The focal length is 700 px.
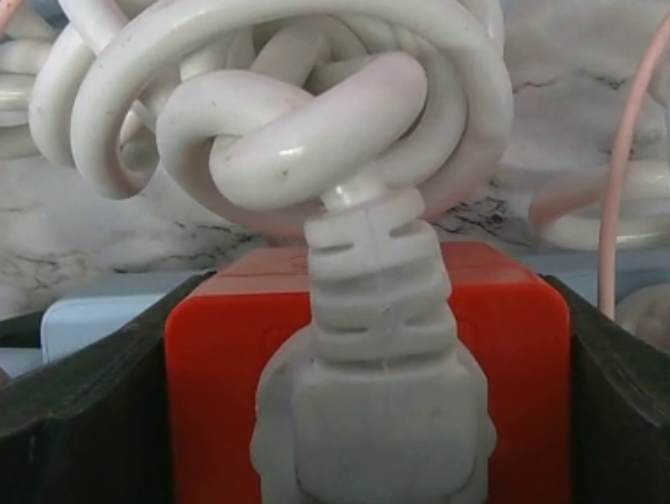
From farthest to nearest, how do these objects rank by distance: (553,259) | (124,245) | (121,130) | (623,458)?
(124,245) > (553,259) > (121,130) > (623,458)

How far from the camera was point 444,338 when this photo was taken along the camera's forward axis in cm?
8.7

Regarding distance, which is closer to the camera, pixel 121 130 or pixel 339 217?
pixel 339 217

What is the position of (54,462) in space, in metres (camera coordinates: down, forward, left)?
(0.021, 0.073, 0.027)

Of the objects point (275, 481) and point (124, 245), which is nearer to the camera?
point (275, 481)

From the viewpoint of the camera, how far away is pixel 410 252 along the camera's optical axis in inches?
3.40

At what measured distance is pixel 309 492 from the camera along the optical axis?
0.089 meters

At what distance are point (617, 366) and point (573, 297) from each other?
0.032 metres

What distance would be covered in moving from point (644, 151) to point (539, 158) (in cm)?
2.7

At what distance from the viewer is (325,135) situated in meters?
0.084

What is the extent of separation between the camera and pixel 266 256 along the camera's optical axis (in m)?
0.138

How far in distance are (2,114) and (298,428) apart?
0.100m

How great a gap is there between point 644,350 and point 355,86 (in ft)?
0.178

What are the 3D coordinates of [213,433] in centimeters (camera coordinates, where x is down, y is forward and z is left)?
(2.5, 10.2, 1.7)

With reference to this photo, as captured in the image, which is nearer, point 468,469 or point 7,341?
point 468,469

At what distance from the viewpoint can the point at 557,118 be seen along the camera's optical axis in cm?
17.6

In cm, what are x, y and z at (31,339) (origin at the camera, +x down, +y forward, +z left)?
(2.2, 18.8, 7.7)

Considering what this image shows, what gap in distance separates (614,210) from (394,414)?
8.8 centimetres

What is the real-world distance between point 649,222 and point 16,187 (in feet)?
0.606

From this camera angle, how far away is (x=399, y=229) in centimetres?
8.8

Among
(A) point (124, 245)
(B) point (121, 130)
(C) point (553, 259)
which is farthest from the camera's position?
(A) point (124, 245)

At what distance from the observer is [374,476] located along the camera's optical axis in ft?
0.288

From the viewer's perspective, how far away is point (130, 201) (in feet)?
0.715
